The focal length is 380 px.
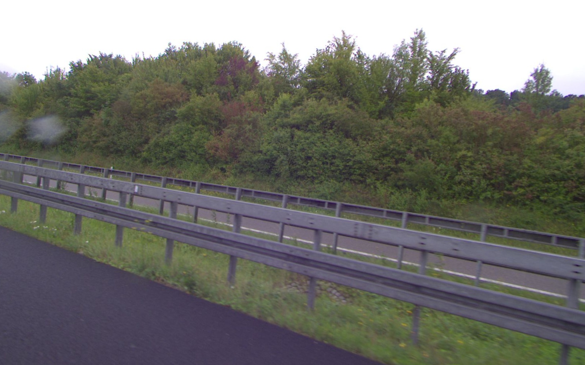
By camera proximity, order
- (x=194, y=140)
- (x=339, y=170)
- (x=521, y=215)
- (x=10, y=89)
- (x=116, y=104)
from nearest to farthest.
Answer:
(x=521, y=215)
(x=339, y=170)
(x=194, y=140)
(x=116, y=104)
(x=10, y=89)

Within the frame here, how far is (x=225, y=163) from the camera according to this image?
26797mm

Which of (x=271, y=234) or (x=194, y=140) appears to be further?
(x=194, y=140)

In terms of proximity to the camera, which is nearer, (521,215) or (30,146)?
(521,215)

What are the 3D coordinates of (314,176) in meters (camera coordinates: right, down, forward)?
(1.38, -0.38, 23.47)

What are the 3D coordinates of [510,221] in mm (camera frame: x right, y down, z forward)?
(10026, 1726, 17889)

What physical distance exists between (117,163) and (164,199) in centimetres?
2872

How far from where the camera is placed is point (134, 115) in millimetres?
31674

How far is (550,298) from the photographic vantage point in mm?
6644

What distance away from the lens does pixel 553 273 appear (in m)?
3.63

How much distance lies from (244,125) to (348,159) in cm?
810

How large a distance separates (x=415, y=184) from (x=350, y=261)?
13.8m

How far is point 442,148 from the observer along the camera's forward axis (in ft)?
66.2

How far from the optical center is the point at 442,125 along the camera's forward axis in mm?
20163

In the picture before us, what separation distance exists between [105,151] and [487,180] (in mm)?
30159

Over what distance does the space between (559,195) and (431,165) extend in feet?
18.6

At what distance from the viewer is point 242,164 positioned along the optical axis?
26.4 m

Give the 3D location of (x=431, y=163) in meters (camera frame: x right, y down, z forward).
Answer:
(6.92, -0.94, 19.14)

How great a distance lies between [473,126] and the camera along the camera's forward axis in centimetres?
1988

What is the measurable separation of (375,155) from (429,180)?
3413mm

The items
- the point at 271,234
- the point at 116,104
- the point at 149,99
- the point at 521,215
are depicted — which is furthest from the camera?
the point at 116,104

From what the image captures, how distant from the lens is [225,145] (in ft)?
87.3

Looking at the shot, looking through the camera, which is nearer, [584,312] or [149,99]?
[584,312]
